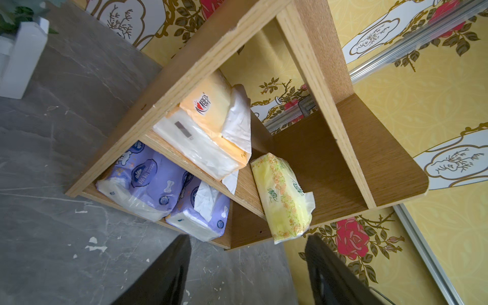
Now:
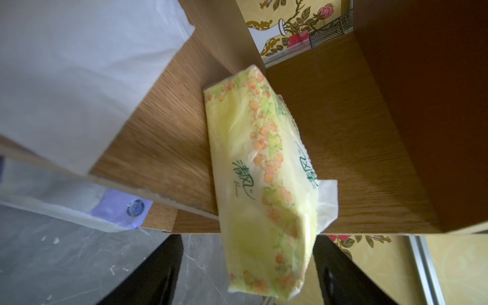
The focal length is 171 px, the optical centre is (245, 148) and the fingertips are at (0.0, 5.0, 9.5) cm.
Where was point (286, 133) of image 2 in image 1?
[285, 175]
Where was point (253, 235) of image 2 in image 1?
[279, 215]
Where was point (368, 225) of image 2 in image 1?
[338, 213]
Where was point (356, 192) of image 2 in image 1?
[331, 198]
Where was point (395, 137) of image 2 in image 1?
[345, 167]
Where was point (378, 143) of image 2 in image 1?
[337, 171]
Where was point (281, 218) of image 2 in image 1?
[288, 206]
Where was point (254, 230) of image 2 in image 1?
[280, 213]
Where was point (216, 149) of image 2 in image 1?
[259, 185]
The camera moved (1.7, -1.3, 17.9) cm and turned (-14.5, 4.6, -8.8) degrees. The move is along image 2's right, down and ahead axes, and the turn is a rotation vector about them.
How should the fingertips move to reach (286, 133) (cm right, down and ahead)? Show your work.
Same point in image 1: (285, 175)
Lens distortion: small, but non-square pixels can throw off triangulation
Depth by eye: about 10.8 cm
Right of the camera = (x - centre x) * depth / focal length = (286 - 245) * 10.8 / 171 = 2.6 cm
Down from the camera = (y - centre y) * depth / focal length = (133 - 148) * 10.8 / 171 = -0.9 cm
From the fingertips = (right, down, depth) - fingertips = (2.6, -0.9, 10.8) - (0.0, 5.0, 9.5) = (2.6, -5.9, 1.3) cm
Between the fingers? no
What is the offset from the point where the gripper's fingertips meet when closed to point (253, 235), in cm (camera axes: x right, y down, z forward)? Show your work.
Same point in image 1: (279, 215)
Lens distortion: small
Corrected for the turn = (279, 215) rotated by (14.5, -4.6, 8.8) degrees = (257, 171)
Parallax in y = 171 - 235 = -64 px
Pixels from centre = 171 - 148 = 23 px
Depth = (focal length * move down - pixels from centre * move ahead) / parallax = (171 * (-1.3) - 23 * 17.9) / (-64) = (-222.3 - 411.7) / (-64) = -634 / (-64) = 9.9 cm
Right of the camera: about 0.5 cm
Down from the camera: about 4.8 cm
From the fingertips = (right, down, depth) - fingertips = (0.5, 4.8, 9.9) - (0.0, 5.0, 9.5) = (0.5, -0.2, 0.4) cm
Between the fingers? yes
